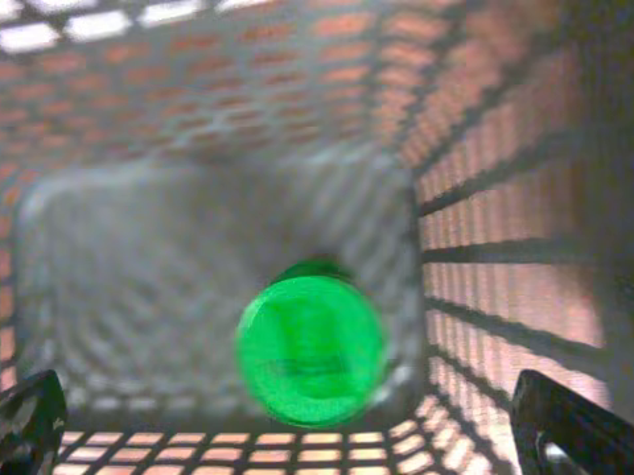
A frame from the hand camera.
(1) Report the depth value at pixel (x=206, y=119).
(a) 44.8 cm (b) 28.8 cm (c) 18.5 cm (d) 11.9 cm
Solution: b
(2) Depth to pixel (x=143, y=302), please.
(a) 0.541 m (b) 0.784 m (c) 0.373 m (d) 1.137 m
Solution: c
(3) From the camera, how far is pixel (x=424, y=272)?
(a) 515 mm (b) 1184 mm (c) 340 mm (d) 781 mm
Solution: c
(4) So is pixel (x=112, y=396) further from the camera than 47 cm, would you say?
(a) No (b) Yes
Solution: a
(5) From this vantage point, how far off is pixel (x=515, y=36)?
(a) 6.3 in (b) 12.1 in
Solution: a
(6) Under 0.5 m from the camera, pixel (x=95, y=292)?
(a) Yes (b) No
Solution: a
